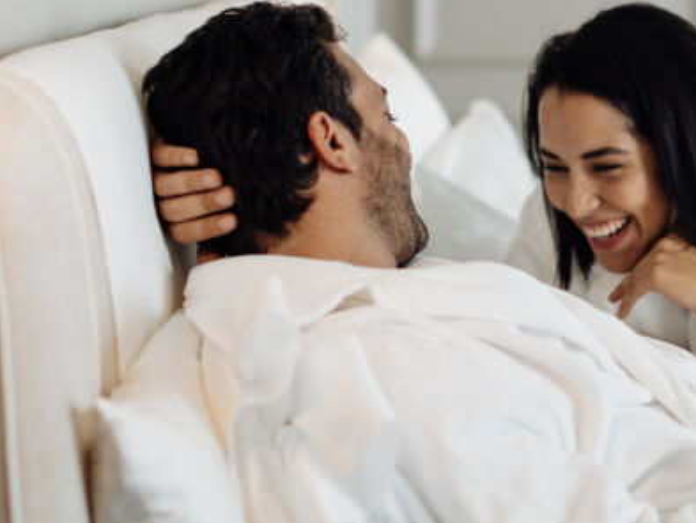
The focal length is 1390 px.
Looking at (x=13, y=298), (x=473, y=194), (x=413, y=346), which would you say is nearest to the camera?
(x=13, y=298)

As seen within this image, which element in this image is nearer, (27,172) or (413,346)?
(27,172)

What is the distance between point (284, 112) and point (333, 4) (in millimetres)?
1320

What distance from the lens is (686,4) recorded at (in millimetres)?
3195

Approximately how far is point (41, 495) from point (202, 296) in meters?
0.26

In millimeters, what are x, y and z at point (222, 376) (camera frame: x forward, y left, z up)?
(966, 84, -78)

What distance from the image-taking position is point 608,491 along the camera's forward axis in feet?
2.86

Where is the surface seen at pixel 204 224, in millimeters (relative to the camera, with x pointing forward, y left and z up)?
(1149, 115, 31)

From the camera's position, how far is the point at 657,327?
1.54 meters

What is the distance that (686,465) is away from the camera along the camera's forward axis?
1.03 metres

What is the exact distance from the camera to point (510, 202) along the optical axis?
2.05 m

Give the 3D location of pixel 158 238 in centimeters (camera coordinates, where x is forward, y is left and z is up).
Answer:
(110, 15, 2)

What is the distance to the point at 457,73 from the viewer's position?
330 cm

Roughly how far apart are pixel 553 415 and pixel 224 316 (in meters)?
0.24

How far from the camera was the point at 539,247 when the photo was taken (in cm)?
174

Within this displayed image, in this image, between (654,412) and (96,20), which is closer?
(654,412)

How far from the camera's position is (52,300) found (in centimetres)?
82

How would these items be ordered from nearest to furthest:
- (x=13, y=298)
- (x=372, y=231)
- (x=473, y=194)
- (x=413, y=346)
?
(x=13, y=298)
(x=413, y=346)
(x=372, y=231)
(x=473, y=194)

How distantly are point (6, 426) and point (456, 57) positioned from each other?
2597 millimetres

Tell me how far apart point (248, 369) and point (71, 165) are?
0.17 m

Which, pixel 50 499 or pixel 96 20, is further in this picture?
pixel 96 20

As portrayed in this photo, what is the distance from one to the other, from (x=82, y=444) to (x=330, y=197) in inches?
16.7

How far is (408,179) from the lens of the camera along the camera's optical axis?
1.29 meters
